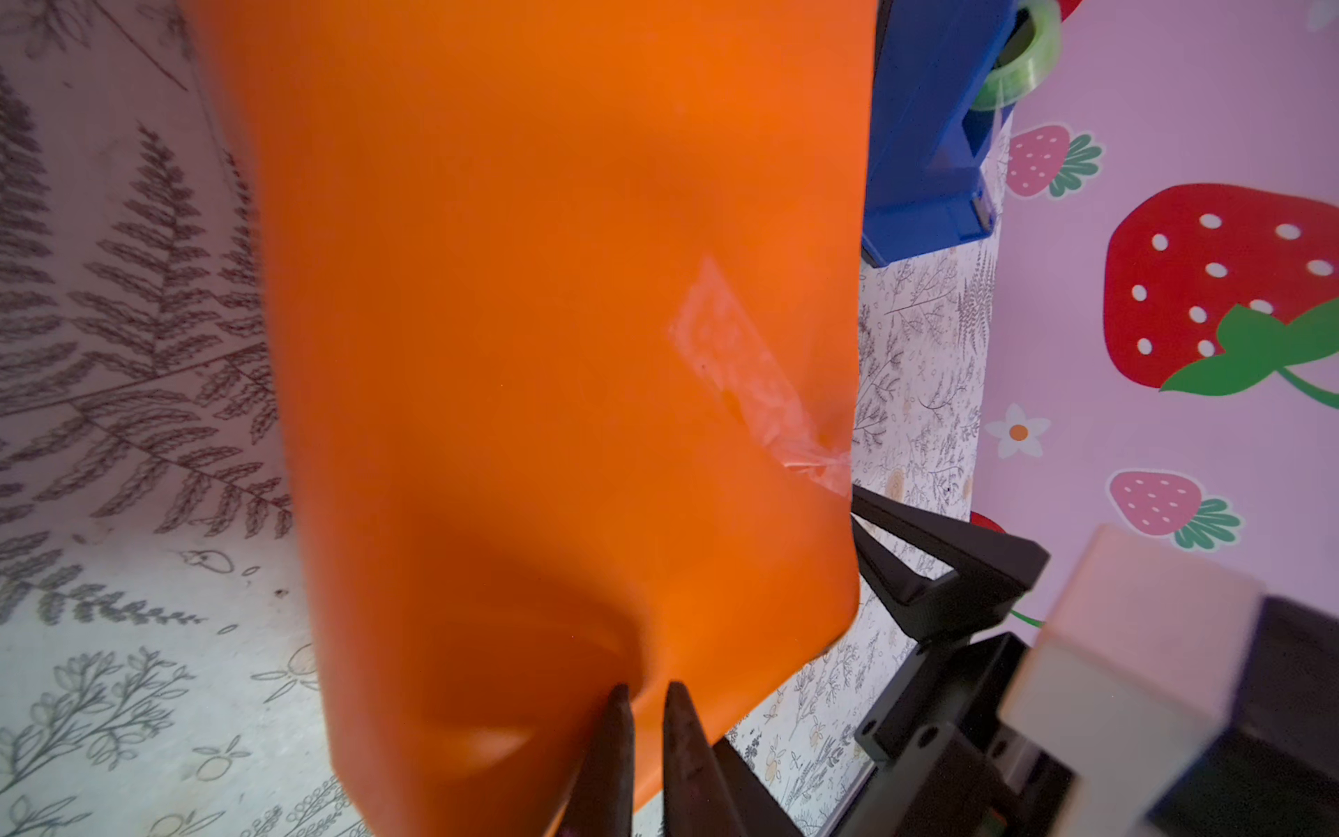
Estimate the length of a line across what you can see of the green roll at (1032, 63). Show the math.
Real size ~ 2.7 cm
Opposite edges: (1003, 49), (1050, 72)
Size in pixels = sqrt((1050 - 1003)**2 + (72 - 49)**2) = 52 px
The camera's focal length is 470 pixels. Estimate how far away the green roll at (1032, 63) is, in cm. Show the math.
Depth = focal length * real size / size in pixels = 470 * 2.7 / 52 = 24.4 cm
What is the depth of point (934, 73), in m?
0.245
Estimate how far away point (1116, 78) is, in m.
0.468
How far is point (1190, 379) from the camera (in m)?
0.461
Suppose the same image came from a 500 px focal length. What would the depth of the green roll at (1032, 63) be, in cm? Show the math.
Depth = focal length * real size / size in pixels = 500 * 2.7 / 52 = 26.0 cm
